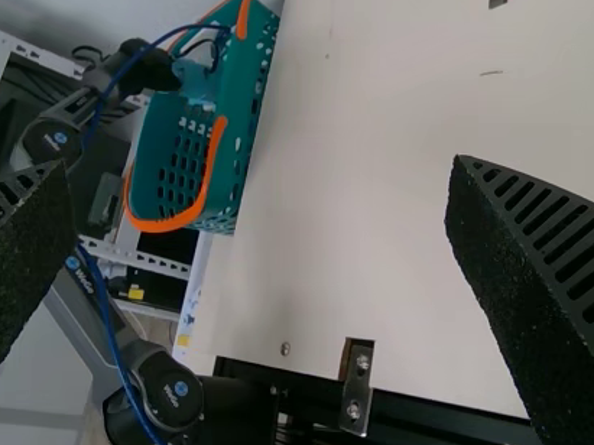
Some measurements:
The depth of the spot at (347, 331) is 55.3 cm.
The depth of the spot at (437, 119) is 53.5 cm.
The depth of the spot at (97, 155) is 136.3 cm.
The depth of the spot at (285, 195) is 69.6 cm.
